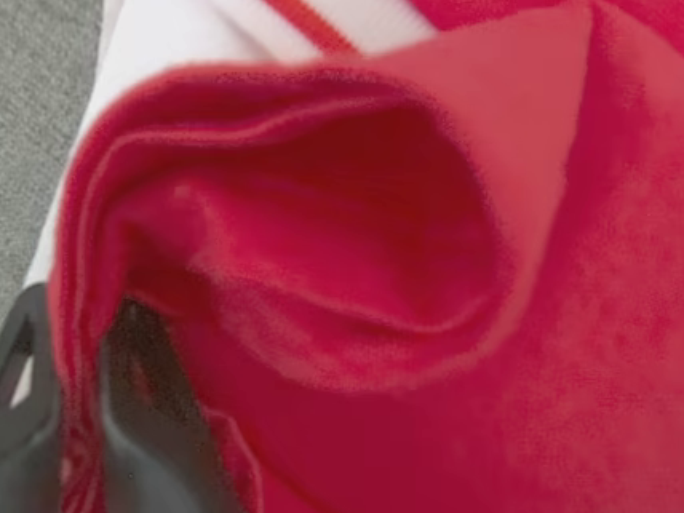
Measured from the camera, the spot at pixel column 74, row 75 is 12.0 cm away.
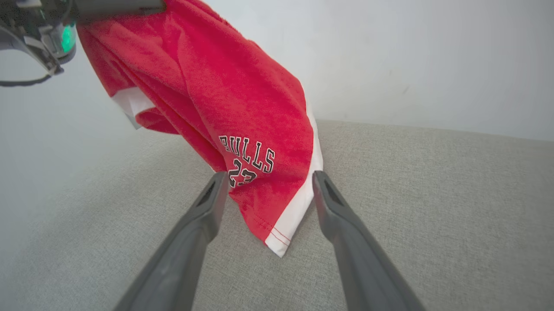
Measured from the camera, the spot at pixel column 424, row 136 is 29.8 cm away.
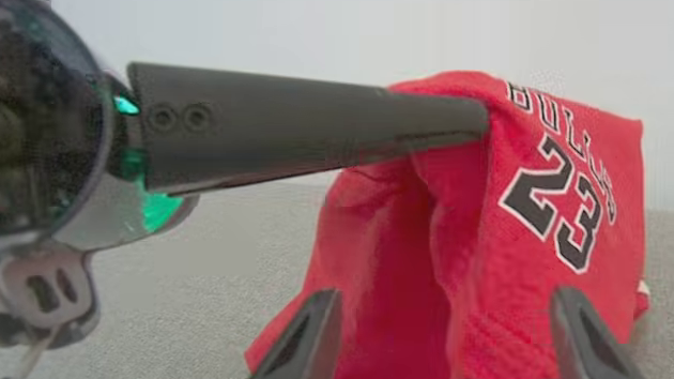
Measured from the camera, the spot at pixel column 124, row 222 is 12.5 cm away.
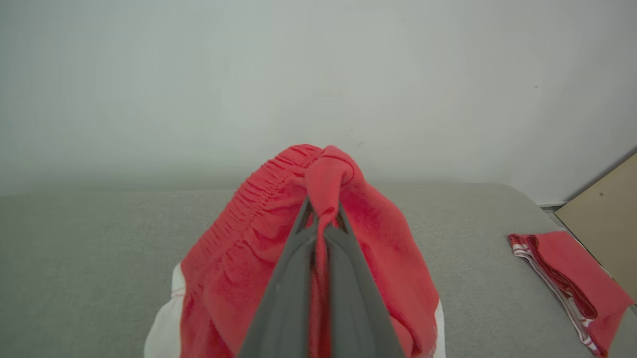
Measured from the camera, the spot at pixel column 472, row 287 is 32.2 cm away.
